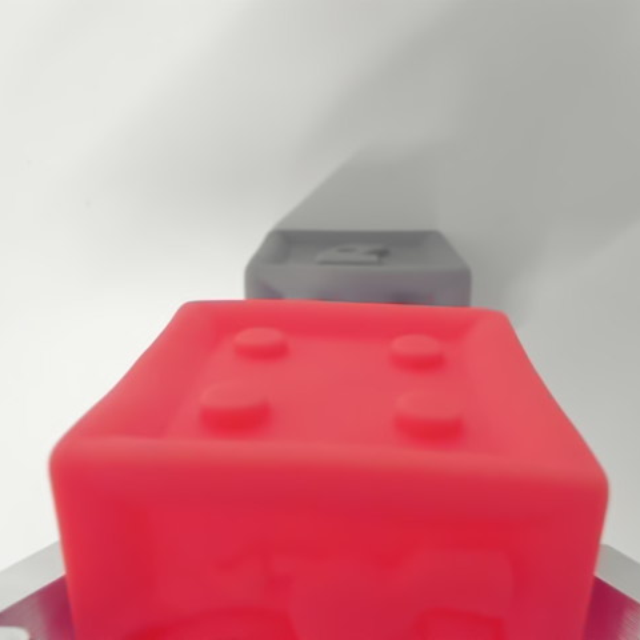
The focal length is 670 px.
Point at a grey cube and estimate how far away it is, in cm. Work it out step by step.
Position in the image: (406, 267)
Opposite edges: (248, 266), (468, 268)
Apparent span = √((468 - 248)² + (268 - 266)²) = 220 px
Physical span ≈ 5.2 cm
Depth = focal length × physical span / apparent span = 670 × 5.2 / 220 = 15.8 cm
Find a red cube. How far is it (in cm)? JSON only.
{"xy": [304, 470], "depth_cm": 6.7}
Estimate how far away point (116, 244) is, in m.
0.211
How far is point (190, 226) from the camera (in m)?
0.209
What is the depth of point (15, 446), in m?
0.232
